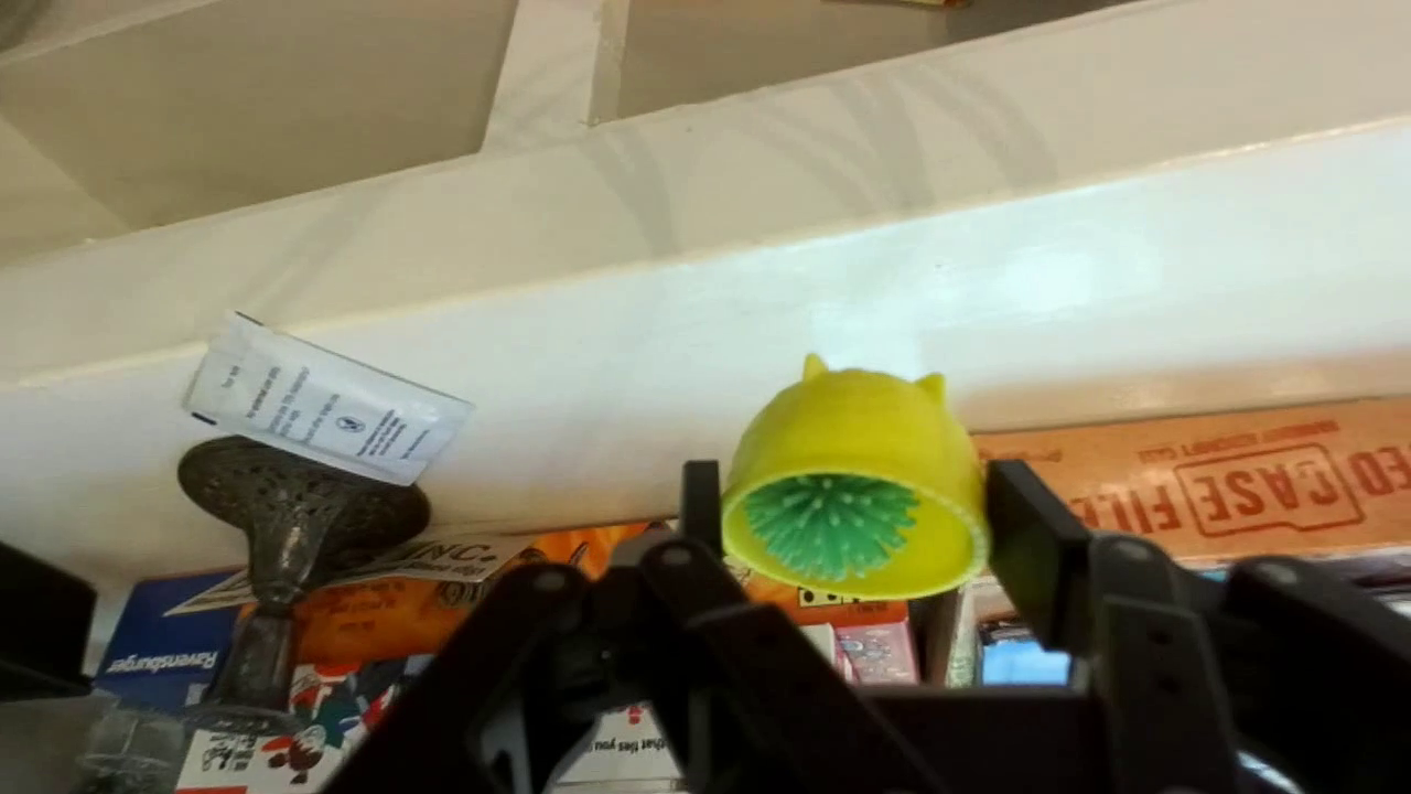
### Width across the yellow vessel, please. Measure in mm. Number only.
48

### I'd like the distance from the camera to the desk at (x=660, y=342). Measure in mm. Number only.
245

